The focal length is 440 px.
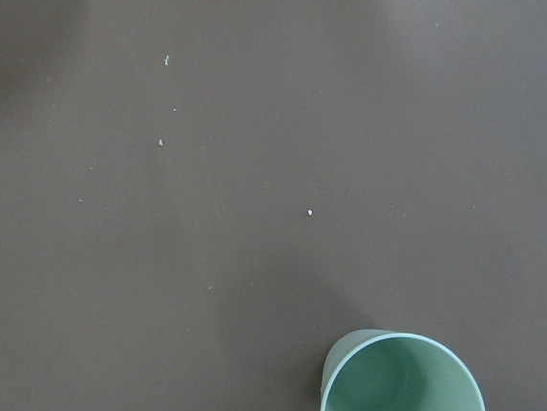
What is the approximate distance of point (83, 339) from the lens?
0.29 m

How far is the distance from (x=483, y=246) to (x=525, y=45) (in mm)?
143

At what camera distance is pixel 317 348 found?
0.951 ft

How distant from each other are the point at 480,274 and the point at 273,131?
0.17m

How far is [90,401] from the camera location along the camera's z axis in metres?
0.29

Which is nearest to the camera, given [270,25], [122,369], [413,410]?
[413,410]

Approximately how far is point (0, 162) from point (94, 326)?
0.439ft

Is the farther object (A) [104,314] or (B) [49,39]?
(B) [49,39]

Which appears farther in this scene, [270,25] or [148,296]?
[270,25]

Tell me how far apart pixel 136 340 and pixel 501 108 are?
0.959ft

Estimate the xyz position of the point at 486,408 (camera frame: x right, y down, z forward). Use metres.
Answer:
(0.136, 0.130, 0.284)

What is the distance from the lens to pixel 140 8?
321mm

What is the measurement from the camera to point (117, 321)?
11.55 inches

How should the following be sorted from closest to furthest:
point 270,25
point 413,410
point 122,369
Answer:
1. point 413,410
2. point 122,369
3. point 270,25

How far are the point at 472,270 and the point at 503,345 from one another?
51 mm

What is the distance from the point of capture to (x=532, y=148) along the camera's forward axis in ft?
1.00

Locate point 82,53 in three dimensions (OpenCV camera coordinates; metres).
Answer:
(-0.137, -0.109, 0.317)

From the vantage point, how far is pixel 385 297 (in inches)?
11.56

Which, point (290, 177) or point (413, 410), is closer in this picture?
point (413, 410)

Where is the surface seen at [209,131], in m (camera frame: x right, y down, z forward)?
(-0.045, -0.051, 0.309)

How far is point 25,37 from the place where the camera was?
319 millimetres

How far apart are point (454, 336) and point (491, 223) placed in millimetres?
79

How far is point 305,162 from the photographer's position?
30.5 centimetres
